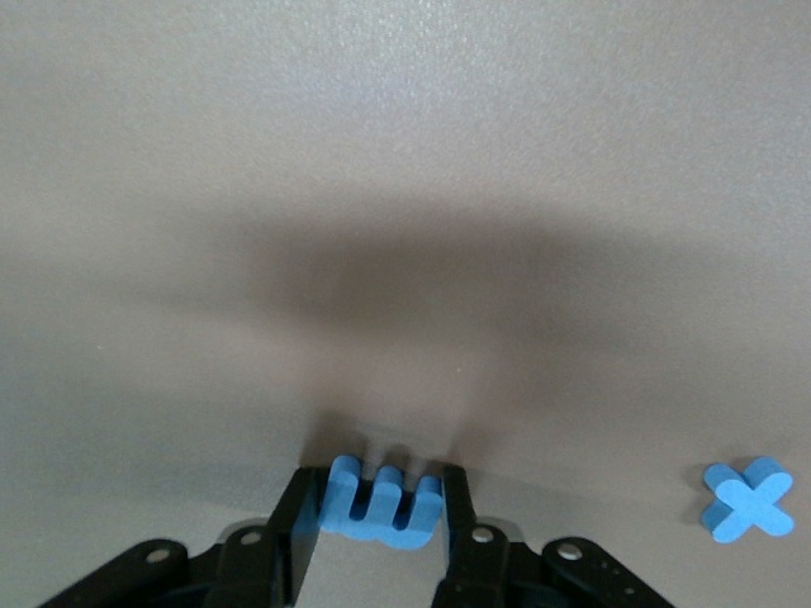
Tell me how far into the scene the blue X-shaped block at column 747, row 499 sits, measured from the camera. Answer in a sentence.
From the lens, the blue X-shaped block at column 747, row 499 is about 14.6 centimeters away.
